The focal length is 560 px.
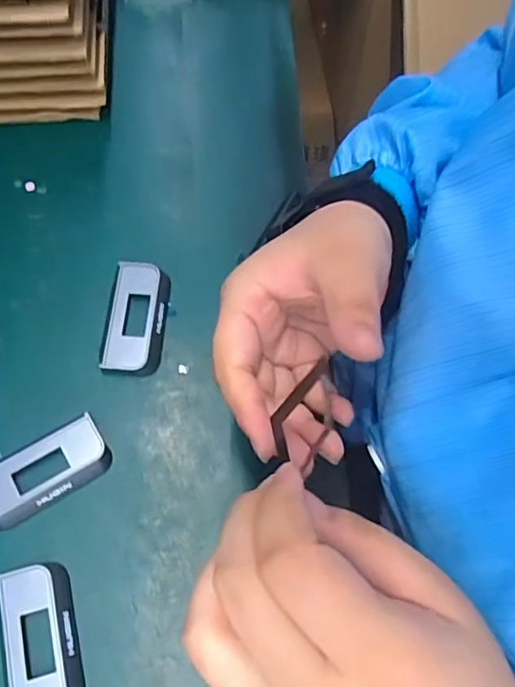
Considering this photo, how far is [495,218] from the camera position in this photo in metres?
0.25

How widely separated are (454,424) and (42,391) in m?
0.24

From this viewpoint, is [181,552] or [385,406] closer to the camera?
[385,406]

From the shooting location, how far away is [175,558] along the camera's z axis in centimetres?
30.6

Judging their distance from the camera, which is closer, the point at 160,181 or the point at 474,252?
the point at 474,252

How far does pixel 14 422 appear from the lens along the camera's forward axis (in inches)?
13.00

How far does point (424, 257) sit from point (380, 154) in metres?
0.08

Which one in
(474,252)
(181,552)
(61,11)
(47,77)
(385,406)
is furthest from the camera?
(47,77)

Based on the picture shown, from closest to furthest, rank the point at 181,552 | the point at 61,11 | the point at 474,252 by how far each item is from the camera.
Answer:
the point at 474,252
the point at 181,552
the point at 61,11

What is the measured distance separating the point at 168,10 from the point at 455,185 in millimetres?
351

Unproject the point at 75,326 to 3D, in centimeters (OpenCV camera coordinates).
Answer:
(-11.8, -1.1, 36.2)

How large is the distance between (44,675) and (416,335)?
0.25 meters

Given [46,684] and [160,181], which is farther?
[160,181]

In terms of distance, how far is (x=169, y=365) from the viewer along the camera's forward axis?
13.92 inches

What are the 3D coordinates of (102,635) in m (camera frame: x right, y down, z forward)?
(-0.081, 0.152, 0.291)

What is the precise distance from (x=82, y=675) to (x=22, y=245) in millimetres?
263

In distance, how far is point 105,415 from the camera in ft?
1.10

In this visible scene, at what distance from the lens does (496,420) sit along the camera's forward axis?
0.23 metres

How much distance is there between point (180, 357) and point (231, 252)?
8.5 cm

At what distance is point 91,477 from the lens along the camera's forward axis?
0.32m

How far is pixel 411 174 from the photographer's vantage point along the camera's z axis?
30.7 centimetres

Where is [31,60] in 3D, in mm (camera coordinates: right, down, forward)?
(-153, -191, 382)

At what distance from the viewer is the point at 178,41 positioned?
0.48 meters
